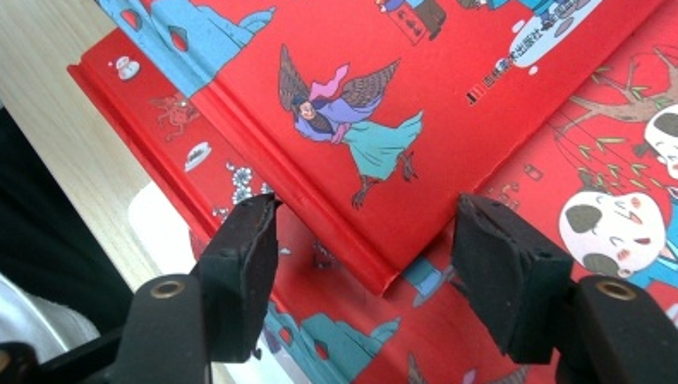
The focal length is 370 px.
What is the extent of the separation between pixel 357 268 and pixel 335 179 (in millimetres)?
23

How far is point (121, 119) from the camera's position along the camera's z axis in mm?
147

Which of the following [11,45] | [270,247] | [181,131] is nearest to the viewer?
[270,247]

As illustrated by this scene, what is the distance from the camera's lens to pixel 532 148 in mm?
118

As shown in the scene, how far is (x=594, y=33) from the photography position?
0.103 metres

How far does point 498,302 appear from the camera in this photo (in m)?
0.072

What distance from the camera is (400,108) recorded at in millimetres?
96

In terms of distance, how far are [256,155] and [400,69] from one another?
44mm

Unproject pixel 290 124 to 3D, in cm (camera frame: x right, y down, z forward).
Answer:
(-1.3, -1.8, 9.7)

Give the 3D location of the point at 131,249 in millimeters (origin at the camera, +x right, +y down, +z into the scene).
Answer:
(-84, 23, 149)

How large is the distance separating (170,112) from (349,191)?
89 millimetres

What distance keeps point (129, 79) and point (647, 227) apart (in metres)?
0.188

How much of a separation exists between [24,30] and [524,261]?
0.278 metres

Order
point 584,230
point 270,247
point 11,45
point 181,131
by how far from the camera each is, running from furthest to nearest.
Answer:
1. point 11,45
2. point 181,131
3. point 584,230
4. point 270,247

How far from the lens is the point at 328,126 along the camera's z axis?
97mm

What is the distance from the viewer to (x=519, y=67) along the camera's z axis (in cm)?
9.9

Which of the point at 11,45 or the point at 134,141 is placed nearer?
the point at 134,141

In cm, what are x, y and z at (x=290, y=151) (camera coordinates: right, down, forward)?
(-1.2, -1.0, 9.6)

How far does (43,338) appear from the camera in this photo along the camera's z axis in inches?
6.41

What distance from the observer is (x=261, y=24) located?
100mm

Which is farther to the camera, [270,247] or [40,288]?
[40,288]

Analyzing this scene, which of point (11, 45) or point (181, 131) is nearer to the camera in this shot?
point (181, 131)

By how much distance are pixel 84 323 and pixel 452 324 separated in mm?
181
